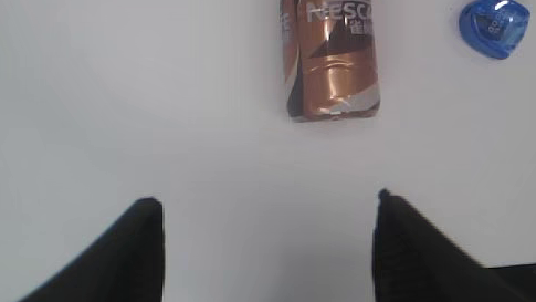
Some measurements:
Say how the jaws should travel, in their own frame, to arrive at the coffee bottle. Right 3.5cm; up 0.6cm; forward 21.1cm
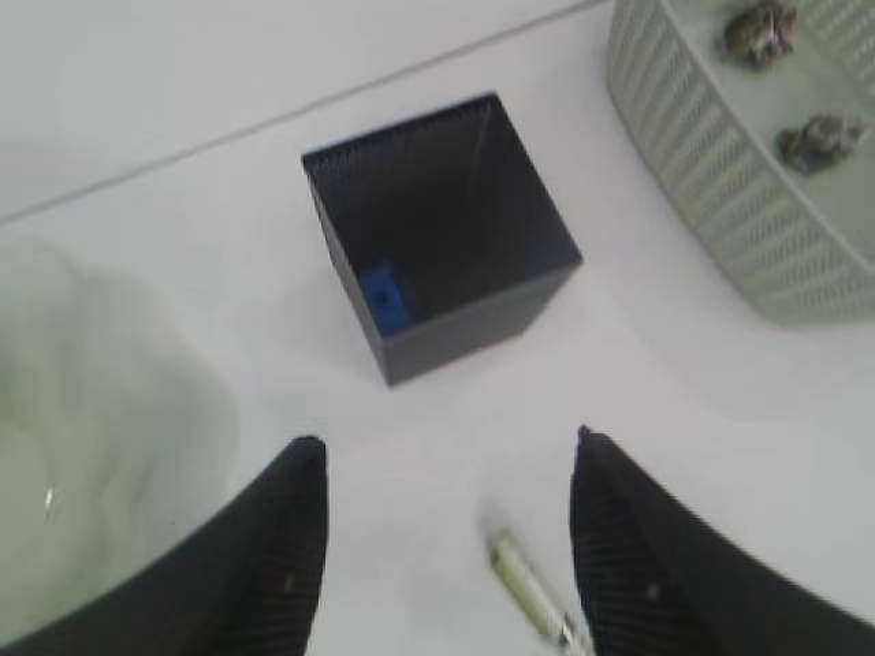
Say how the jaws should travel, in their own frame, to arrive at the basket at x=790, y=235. Right 13.4cm; up 0.3cm; forward 15.6cm
